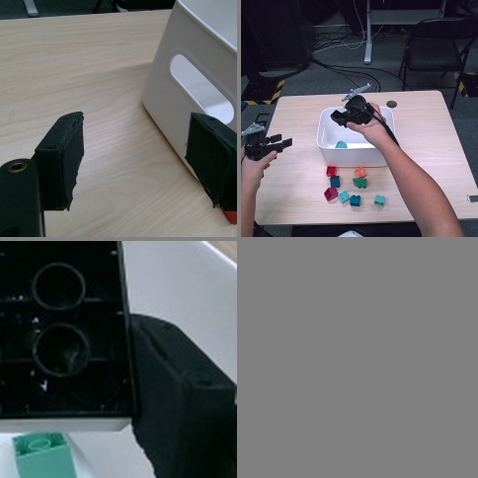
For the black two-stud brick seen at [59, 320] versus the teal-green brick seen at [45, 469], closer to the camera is the black two-stud brick.
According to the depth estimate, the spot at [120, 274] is 11.7 centimetres from the camera.
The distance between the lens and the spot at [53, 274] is 11.2 centimetres.
